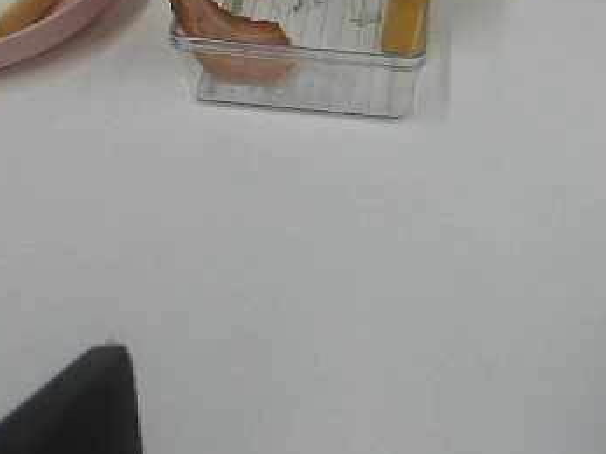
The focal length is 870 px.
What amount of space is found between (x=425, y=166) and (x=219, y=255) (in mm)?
115

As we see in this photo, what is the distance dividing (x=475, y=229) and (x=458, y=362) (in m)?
0.07

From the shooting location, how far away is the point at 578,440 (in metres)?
0.36

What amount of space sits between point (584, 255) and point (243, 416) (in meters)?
0.17

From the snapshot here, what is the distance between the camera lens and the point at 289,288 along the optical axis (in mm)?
403

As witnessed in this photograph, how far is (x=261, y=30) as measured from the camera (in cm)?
46.4

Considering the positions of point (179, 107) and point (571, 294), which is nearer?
point (571, 294)

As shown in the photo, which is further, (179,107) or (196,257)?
(179,107)

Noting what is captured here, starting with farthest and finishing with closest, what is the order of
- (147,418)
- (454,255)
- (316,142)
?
(316,142), (454,255), (147,418)

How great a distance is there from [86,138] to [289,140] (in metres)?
0.10

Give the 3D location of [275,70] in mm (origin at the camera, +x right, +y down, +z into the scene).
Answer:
(-15, -81, 451)

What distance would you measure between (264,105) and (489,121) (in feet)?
0.40

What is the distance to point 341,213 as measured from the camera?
42.8cm

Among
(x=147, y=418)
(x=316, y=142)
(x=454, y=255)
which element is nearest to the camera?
(x=147, y=418)

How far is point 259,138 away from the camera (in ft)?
1.50

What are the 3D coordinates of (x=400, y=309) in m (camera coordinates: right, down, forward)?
(0.044, 0.037, 0.395)

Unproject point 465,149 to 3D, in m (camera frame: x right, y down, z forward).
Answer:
(0.085, -0.041, 0.452)

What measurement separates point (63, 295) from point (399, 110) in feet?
0.63

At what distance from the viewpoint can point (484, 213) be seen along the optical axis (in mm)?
426

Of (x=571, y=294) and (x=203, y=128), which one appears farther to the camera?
(x=203, y=128)

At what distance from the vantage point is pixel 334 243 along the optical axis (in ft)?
1.37

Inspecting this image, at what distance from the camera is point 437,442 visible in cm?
35.9

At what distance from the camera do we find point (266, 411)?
1.210 feet
